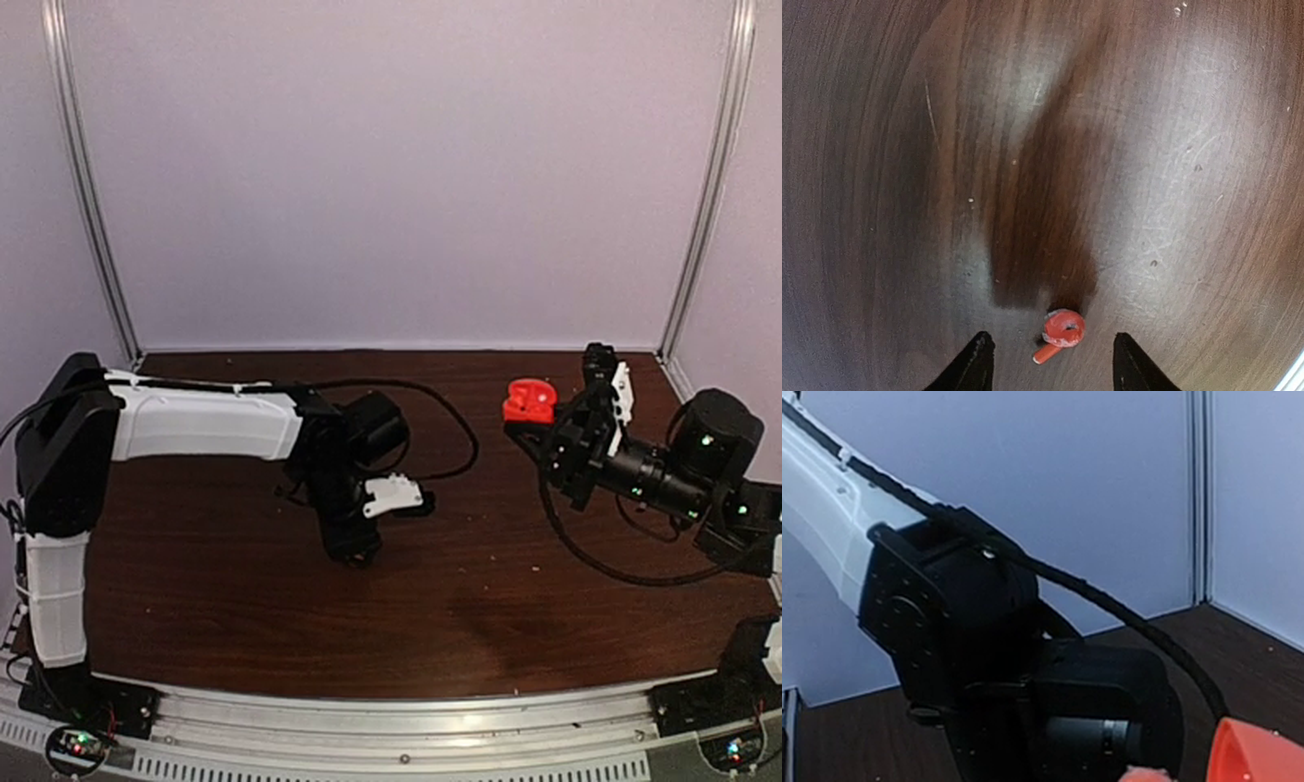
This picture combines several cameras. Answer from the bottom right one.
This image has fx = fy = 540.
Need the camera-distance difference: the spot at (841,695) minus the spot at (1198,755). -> about 26.2 cm
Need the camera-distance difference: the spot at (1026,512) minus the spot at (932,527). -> about 55.5 cm
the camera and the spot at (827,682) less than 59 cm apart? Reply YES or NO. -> NO
